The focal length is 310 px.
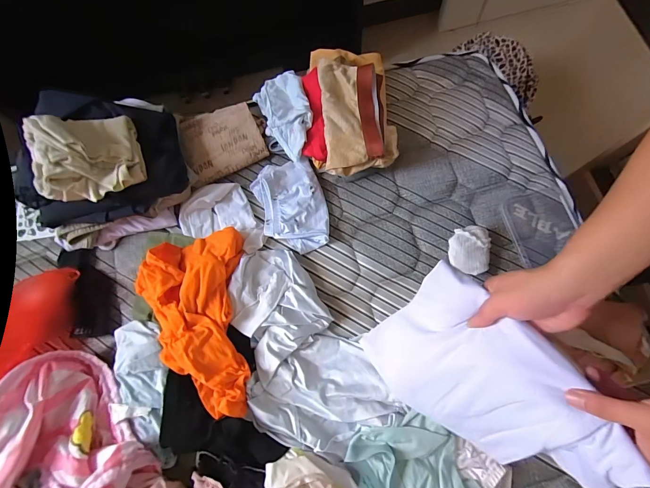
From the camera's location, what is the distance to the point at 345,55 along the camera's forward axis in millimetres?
639

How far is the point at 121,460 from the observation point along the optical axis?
17.06 inches

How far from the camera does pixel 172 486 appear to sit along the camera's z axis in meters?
0.467

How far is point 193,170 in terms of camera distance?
62.5 cm

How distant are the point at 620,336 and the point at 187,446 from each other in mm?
697

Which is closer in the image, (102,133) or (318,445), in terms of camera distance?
(318,445)

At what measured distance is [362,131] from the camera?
55.4 centimetres

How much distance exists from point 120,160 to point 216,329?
33.5cm

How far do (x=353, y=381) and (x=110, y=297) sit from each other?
495mm

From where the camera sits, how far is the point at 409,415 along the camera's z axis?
0.482 meters

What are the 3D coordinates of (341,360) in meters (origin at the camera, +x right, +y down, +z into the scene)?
(0.028, 0.202, 0.531)

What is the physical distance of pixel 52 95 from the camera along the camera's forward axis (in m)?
0.566

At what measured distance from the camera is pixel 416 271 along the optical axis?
0.577m

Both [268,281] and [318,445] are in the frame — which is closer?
[318,445]

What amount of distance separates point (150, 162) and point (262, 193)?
208 mm

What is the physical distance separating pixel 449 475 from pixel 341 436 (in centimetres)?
17.0

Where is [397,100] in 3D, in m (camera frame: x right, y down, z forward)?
(0.159, -0.313, 0.669)

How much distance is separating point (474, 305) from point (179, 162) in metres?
0.555

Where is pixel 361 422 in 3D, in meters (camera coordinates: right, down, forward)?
(0.058, 0.289, 0.494)

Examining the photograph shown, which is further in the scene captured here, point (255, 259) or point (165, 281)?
point (255, 259)

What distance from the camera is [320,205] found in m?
0.602
